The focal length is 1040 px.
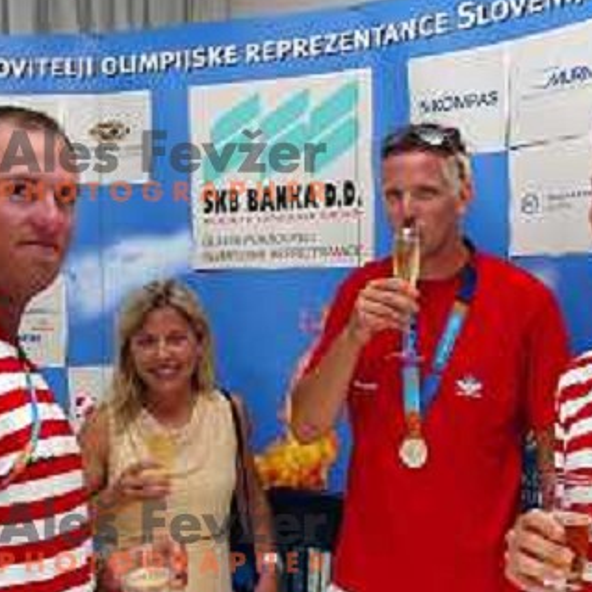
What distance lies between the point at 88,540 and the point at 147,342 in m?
0.60

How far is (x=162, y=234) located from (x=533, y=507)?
90cm

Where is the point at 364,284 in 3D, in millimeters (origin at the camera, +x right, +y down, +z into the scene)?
(133, -21, 2025)

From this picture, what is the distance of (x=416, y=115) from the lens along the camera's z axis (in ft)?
6.76

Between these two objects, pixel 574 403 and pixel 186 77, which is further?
pixel 186 77

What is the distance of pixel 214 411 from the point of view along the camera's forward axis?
81.6 inches

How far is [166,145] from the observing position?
2.13 meters

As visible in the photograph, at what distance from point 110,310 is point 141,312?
0.21ft

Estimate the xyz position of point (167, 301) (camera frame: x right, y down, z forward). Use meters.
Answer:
(-0.26, 0.01, 2.09)

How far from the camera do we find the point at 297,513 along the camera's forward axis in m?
2.15

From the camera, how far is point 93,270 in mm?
2104

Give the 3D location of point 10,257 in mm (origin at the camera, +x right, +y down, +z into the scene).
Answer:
(-412, -56, 1509)

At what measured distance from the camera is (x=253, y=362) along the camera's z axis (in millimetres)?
2121

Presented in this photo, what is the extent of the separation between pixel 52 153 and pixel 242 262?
58cm

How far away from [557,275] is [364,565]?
2.15ft

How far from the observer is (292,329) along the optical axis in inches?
82.9

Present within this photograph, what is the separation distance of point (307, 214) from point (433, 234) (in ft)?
0.89

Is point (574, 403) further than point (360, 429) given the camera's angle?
No

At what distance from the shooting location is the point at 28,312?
6.82ft

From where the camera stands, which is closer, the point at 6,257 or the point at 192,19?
the point at 6,257

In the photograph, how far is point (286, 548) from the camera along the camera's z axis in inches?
85.4
